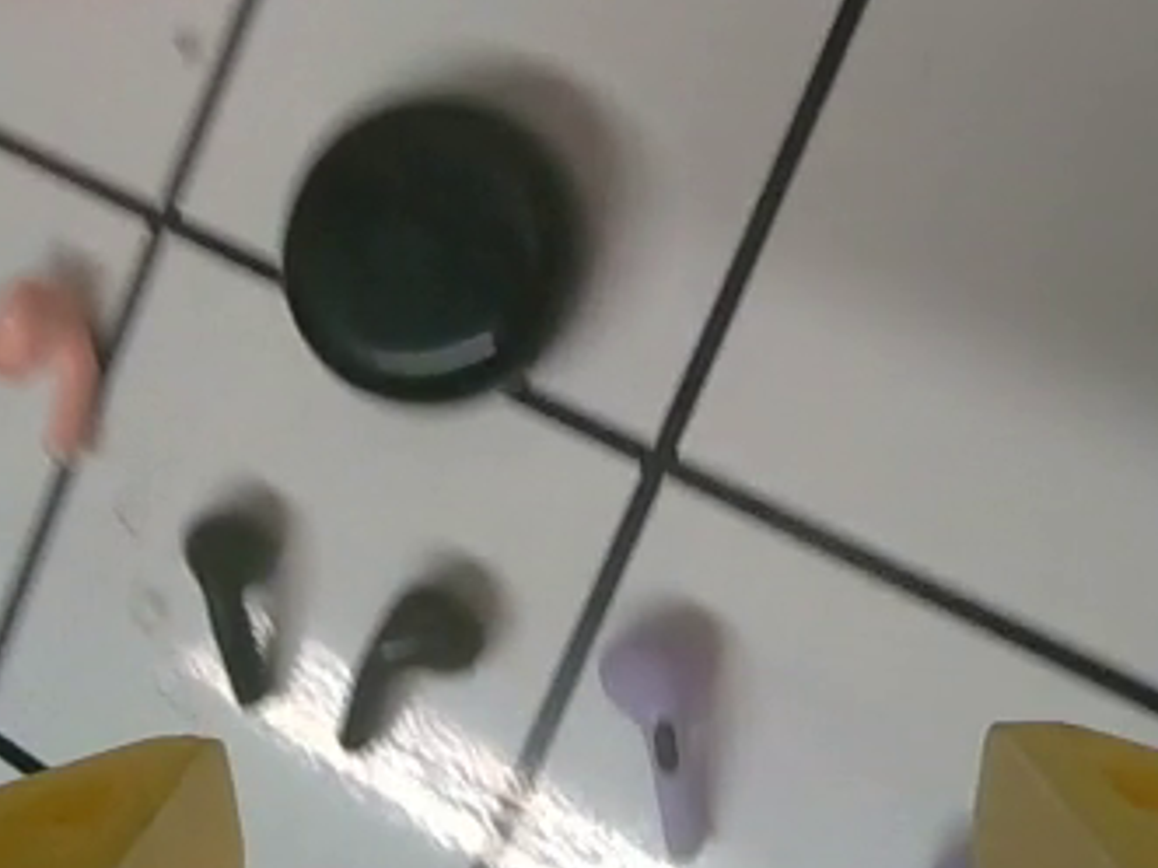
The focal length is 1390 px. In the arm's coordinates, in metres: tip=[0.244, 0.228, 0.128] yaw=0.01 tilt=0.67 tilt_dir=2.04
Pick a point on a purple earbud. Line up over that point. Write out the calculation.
Purple earbud: at (662, 663)
Spot straight below the gripper: (864, 622)
Error right in the picture ~ -0.029 m
Error up in the picture ~ -0.006 m
Picture right, in the arm's axes = (cos(yaw), sin(yaw)) = (cos(0.01), sin(0.01)) = (1.000, 0.010)
Picture up, in the arm's axes = (-sin(yaw), cos(yaw)) = (-0.010, 1.000)
Move = error right * picture right + error up * picture up = -0.029 * (1.000, 0.010) + (-0.006) * (-0.010, 1.000) = (-0.029, -0.006) m
Goal = tip + move = (0.244, 0.228) + (-0.029, -0.006) = (0.215, 0.222) m
Distance to move = sqrt((-0.029)**2 + (-0.006)**2) = 0.030 m
Lined up to begin with (within 0.02 m)? 0.030 >= 0.02, so no
